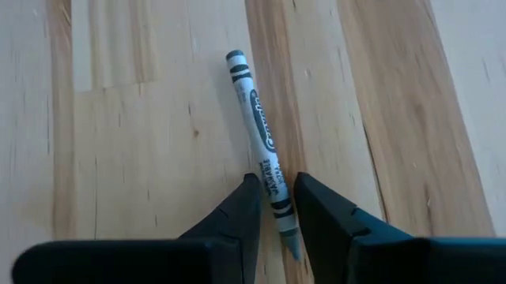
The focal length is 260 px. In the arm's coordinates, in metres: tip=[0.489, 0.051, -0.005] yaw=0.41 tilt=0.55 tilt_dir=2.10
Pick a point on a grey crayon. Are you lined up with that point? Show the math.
Grey crayon: pixel (261, 142)
Spot straight below the gripper: (282, 185)
Gap right in the picture ≈ -0.009 m
Gap up in the picture ≈ 0.018 m
Picture right, in the arm's axes = (cos(yaw), sin(yaw)) = (cos(0.41), sin(0.41)) = (0.917, 0.399)
Picture up, in the arm's axes = (-sin(yaw), cos(yaw)) = (-0.399, 0.917)
Move = gap right · picture right + gap up · picture up = -0.009 · (0.917, 0.399) + 0.018 · (-0.399, 0.917) = (-0.015, 0.013) m
Target = tip + move = (0.489, 0.051) + (-0.015, 0.013) = (0.474, 0.064) m
Distance to move = √((-0.015)² + 0.013²) = 0.01985 m
Lined up (within 0.02 m)? 0.01985 < 0.02, so yes
